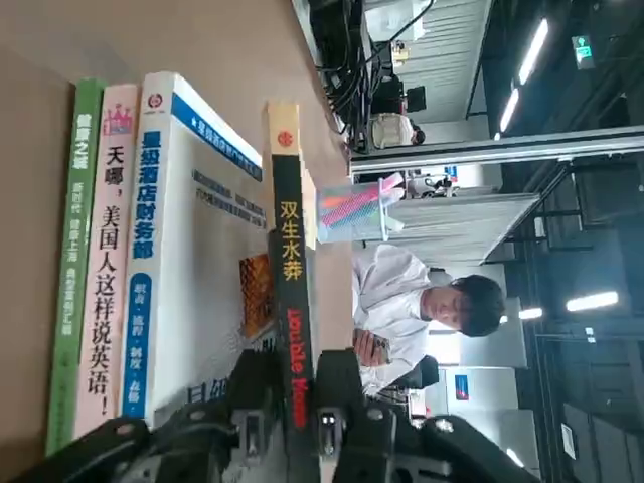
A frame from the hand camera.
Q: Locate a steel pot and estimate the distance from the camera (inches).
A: Not in view.
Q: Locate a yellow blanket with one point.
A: No yellow blanket in view.
Q: distance camera the book at <288, 252>
(Unit: inches) Just the number.
A: 4.9
Q: Do you have the person in sight? Write 1 for yes and 0 for no.
A: 1
